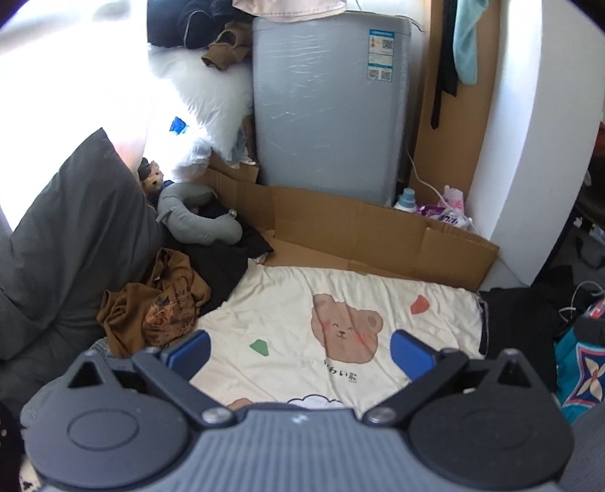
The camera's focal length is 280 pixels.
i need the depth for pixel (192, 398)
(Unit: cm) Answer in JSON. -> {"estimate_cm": 6.3}
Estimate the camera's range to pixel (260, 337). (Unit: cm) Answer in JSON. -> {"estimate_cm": 68.5}
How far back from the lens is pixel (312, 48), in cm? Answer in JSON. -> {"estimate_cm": 58.5}
